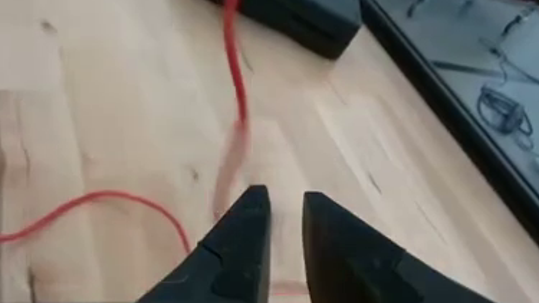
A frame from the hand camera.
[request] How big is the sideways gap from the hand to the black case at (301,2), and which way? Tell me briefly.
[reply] 3.5cm right, approximately.
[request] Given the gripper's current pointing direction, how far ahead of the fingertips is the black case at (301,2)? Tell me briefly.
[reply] Close to 29.5cm.
